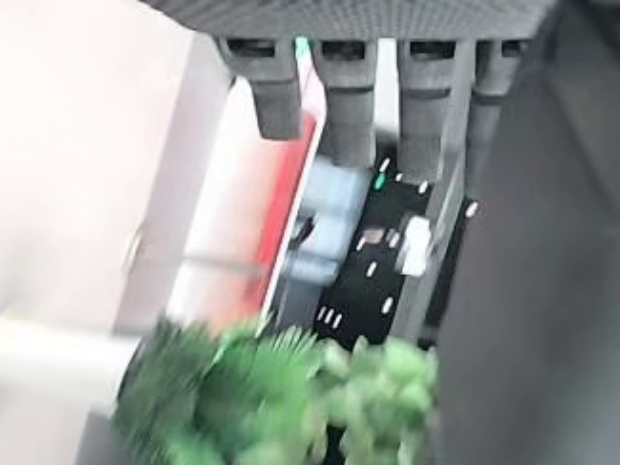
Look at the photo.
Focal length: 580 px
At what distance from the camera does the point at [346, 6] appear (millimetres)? 79 millimetres.
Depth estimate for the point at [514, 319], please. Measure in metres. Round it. 0.07 metres.
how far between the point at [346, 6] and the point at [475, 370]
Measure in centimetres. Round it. 5 centimetres.
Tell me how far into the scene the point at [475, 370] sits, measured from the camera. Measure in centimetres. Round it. 8 centimetres.
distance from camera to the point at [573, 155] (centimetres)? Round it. 6 centimetres.
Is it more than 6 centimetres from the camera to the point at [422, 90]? Yes.
